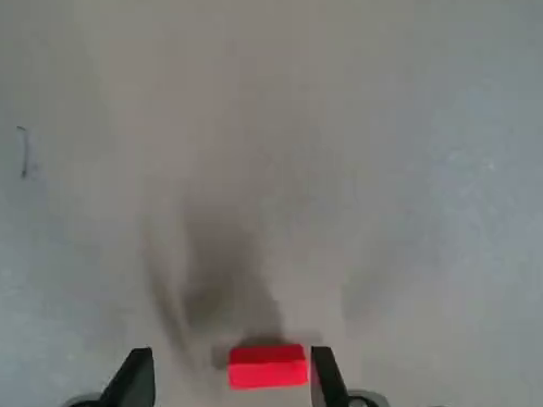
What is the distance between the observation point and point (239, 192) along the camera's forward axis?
16.3cm

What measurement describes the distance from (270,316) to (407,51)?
0.376 ft

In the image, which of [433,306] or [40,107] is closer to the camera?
[40,107]

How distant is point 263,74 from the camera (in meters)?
0.155

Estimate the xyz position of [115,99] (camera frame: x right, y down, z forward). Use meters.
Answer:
(-0.057, -0.038, 0.154)

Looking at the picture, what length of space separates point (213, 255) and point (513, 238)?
0.398 ft

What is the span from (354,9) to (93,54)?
0.095 meters

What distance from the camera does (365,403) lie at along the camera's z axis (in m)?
0.103

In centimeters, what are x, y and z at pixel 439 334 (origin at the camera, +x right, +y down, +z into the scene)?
(7.1, 5.6, 17.8)

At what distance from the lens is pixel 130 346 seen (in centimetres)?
17.1

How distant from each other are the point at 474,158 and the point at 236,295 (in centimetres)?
10.8

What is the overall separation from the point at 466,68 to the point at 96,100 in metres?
0.137

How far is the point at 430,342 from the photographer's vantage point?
0.586ft

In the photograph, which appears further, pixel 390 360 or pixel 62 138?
pixel 390 360

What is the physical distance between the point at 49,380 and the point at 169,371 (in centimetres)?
5.1

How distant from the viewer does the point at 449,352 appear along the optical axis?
0.180m

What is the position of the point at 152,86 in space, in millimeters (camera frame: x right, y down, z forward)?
(-44, -43, 154)

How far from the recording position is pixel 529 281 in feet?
0.579

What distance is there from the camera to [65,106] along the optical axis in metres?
0.153

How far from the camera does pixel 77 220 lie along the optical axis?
0.161m
